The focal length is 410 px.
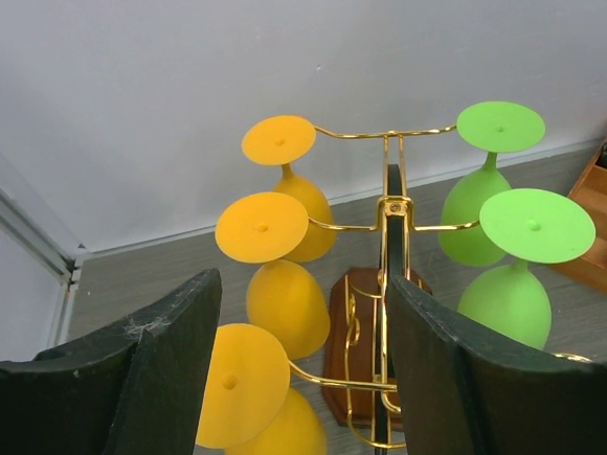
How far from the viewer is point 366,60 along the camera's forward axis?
53.6cm

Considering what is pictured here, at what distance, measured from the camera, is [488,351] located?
0.077 metres

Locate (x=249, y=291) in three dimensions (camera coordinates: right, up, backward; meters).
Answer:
(-0.052, -0.062, -0.397)

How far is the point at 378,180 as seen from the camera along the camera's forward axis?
0.703 metres

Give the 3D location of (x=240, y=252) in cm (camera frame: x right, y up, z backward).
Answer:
(-4.8, -1.9, -31.1)

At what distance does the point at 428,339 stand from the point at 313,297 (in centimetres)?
29.5

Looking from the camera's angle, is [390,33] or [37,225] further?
[37,225]

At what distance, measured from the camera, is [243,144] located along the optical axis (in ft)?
1.361

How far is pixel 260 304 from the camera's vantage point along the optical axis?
381 mm

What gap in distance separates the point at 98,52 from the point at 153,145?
0.138 metres

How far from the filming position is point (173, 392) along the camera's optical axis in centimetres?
9.7

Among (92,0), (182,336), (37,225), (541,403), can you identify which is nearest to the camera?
(541,403)

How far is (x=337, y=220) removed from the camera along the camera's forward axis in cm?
67.2

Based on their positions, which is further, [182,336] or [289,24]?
[289,24]

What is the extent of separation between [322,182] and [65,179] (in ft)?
1.275

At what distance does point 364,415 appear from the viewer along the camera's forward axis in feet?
1.535

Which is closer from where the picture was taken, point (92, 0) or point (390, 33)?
point (92, 0)

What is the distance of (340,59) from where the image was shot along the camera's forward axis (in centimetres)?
52.9

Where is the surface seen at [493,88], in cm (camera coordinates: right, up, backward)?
(28.1, 20.6, -60.1)

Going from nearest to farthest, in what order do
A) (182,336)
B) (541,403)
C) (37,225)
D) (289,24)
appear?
(541,403)
(182,336)
(289,24)
(37,225)

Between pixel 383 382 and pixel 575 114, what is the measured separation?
2.120 feet

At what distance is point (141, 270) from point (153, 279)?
0.103ft

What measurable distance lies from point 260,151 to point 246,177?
0.248 metres
